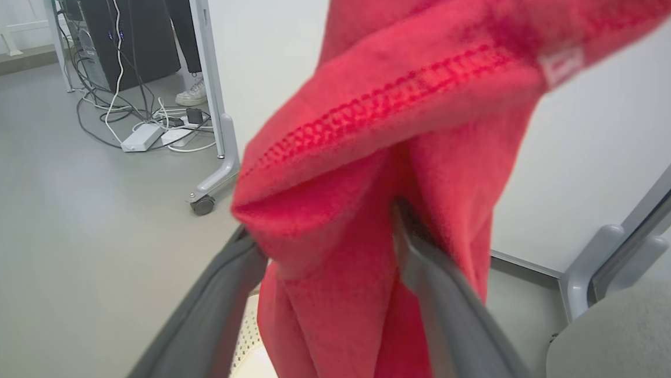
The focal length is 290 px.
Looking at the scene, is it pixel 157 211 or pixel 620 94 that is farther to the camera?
pixel 157 211

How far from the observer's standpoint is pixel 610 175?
490 mm

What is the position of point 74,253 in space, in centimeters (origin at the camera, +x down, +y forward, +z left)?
(16.2, 69.2, 65.9)

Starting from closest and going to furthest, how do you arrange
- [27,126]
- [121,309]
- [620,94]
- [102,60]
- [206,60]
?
[620,94], [121,309], [206,60], [27,126], [102,60]

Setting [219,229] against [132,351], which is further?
[219,229]

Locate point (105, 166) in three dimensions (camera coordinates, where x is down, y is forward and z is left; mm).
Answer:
(-79, 991, 821)

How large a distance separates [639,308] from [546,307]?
379 millimetres

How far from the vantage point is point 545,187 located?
551 millimetres

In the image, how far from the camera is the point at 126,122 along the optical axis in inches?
50.37

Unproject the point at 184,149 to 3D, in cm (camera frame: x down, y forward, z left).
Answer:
(-15.4, 111.5, 59.9)

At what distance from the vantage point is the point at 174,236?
75.7 cm

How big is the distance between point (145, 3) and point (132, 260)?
62.84 inches

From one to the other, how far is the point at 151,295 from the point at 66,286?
0.204 meters

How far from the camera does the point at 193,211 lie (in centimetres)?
83.8

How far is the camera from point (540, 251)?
0.628 meters

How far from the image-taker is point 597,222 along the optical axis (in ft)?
1.776

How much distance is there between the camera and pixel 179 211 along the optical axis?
0.835 m

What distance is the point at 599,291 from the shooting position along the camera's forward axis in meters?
0.595

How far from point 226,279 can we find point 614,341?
468 millimetres

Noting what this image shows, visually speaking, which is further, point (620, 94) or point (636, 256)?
point (636, 256)

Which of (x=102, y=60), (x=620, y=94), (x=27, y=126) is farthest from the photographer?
(x=102, y=60)

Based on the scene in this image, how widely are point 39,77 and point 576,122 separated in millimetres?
2696

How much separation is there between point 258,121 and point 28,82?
194.7cm
